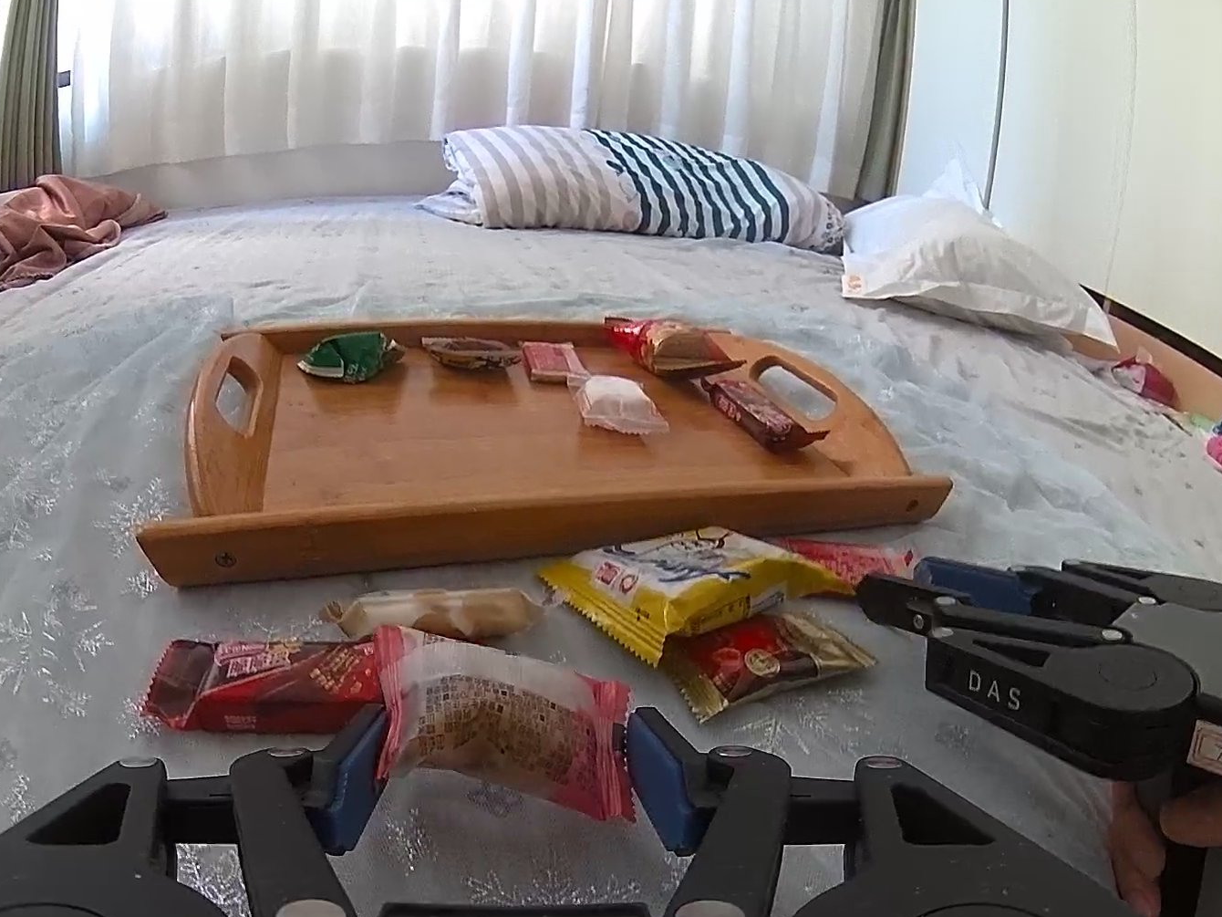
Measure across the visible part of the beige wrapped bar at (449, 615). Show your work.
Actual size ≈ 6.6 cm
Edges: (325, 617), (541, 614)
Size in pixels = √((541 − 325)² + (617 − 614)²) = 216 px
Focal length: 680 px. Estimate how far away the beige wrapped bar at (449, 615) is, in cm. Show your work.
Distance = focal length × actual size ÷ size in pixels = 680 × 6.6 ÷ 216 = 20.8 cm
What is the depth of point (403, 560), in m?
0.24
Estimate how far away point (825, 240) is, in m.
1.30
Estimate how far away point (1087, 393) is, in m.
0.67
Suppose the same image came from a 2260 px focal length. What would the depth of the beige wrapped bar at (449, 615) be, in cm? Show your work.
Distance = focal length × actual size ÷ size in pixels = 2260 × 6.6 ÷ 216 = 69.1 cm
